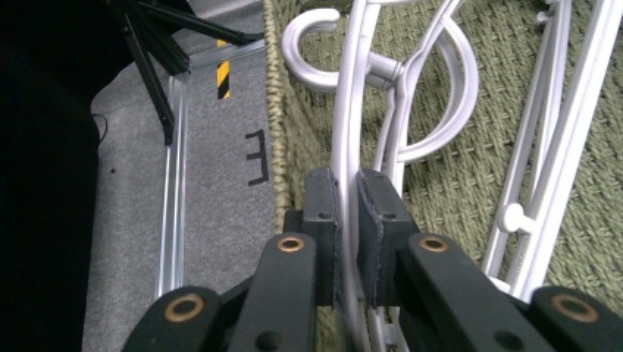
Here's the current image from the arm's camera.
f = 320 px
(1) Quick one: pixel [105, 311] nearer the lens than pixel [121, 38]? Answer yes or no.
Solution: Yes
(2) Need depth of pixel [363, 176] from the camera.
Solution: 95 millimeters
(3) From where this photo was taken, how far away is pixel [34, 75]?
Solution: 869 millimeters
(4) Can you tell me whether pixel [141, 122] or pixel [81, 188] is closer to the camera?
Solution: Pixel [81, 188]
